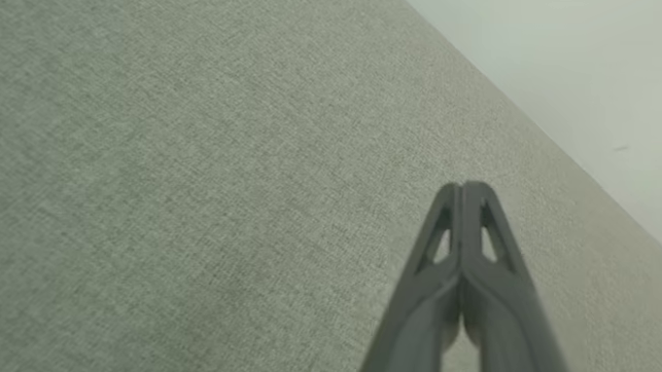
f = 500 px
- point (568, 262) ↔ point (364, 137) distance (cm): 18.2
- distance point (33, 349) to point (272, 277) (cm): 7.7
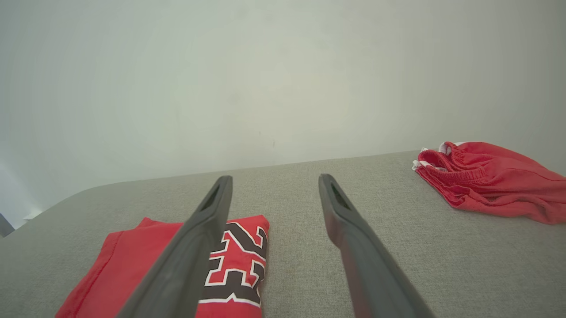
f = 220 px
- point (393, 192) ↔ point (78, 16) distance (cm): 89.8
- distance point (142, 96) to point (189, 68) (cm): 18.2
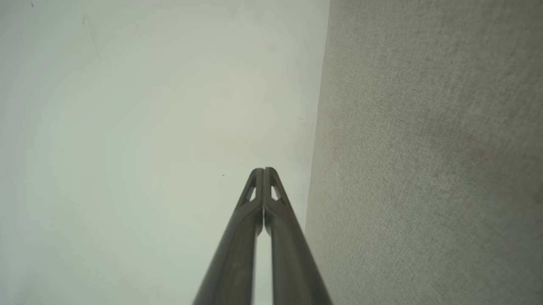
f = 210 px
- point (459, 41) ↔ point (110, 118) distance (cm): 60.0
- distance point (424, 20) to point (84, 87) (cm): 60.3
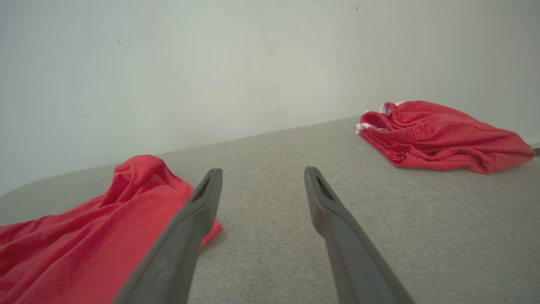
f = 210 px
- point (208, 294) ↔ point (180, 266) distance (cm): 13.4
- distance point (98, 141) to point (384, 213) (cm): 77.0
